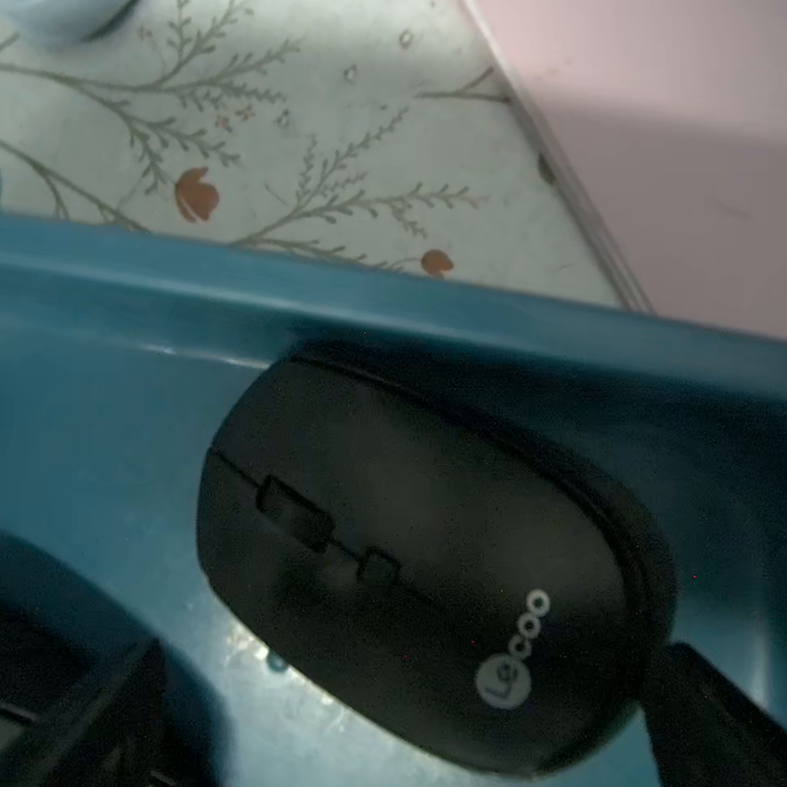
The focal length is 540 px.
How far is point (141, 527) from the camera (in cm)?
13.1
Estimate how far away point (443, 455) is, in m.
0.097
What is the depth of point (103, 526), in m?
0.132
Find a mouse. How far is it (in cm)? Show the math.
Position in the image: (430, 559)
Opposite edges: (203, 473), (647, 666)
Size in pixels = sqrt((647 - 203)^2 + (666 - 473)^2) = 484 px
Real size: about 9.1 cm
Distance = focal length * real size / size in pixels = 540 * 9.1 / 484 = 10.2 cm
